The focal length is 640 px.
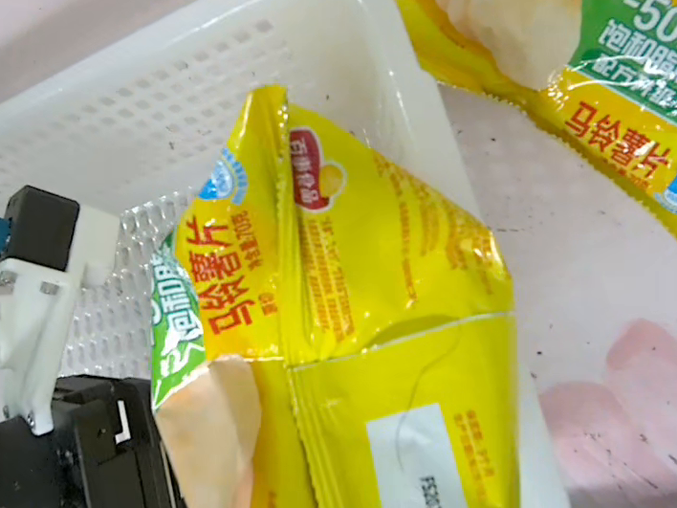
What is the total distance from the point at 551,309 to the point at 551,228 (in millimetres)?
35

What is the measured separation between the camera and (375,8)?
234mm

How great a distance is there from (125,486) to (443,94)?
22.6 cm

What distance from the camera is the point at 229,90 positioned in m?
0.300

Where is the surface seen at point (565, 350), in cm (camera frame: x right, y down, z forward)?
(9.8, 3.9, 32.2)

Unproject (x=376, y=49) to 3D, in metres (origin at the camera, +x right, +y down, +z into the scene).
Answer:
(0.012, -0.071, 0.237)

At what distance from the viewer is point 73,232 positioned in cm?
25.1

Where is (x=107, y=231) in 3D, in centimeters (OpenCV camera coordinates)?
(-9.9, -0.9, 26.1)

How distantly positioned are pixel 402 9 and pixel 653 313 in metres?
0.164

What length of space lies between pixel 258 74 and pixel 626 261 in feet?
0.593

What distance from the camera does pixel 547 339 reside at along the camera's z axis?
1.062ft

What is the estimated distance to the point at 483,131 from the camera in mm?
330

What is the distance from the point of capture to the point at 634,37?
0.255 metres

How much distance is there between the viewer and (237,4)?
25.3 centimetres

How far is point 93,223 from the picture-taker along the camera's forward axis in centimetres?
25.7

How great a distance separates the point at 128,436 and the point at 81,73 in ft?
0.495

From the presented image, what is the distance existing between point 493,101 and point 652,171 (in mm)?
83

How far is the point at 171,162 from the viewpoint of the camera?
35.3 centimetres
